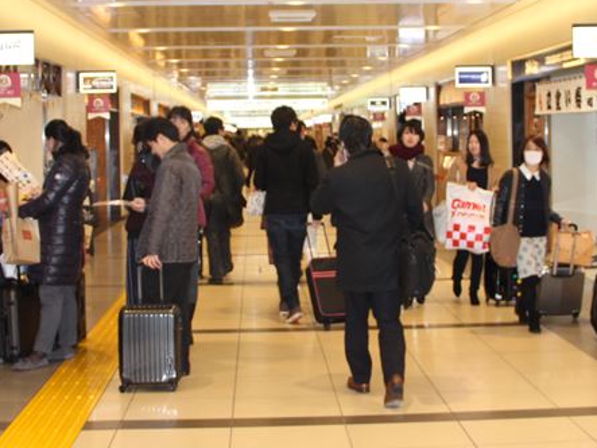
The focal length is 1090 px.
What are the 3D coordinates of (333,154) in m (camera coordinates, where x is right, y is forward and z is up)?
(0.62, 19.54, 1.23)

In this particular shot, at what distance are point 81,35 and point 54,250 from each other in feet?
32.5

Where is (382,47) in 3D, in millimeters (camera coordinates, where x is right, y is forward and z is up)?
(1427, 18983, 3026)

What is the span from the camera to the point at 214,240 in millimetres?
11280

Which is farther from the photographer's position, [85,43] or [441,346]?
[85,43]

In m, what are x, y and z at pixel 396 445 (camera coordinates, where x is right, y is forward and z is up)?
(0.48, 5.38, -1.08)

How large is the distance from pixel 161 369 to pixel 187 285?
1.96 ft

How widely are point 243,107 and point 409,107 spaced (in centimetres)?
3620

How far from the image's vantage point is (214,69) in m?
24.7

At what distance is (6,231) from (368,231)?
2.42m

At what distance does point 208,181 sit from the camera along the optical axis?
7.89 meters

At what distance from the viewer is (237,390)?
664cm

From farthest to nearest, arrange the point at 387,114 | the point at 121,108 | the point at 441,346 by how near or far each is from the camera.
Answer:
1. the point at 387,114
2. the point at 121,108
3. the point at 441,346

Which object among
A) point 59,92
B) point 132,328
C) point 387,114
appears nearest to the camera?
point 132,328

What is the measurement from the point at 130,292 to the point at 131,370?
4.53 feet

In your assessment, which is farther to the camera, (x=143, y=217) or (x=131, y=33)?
(x=131, y=33)

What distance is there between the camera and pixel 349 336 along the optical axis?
21.1 feet

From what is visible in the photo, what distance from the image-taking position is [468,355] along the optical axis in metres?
7.68

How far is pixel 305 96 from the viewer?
43203mm

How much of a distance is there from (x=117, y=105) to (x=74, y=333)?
1442 cm

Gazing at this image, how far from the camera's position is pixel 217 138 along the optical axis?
1037 centimetres

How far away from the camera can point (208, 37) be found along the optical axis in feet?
53.8

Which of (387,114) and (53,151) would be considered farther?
(387,114)
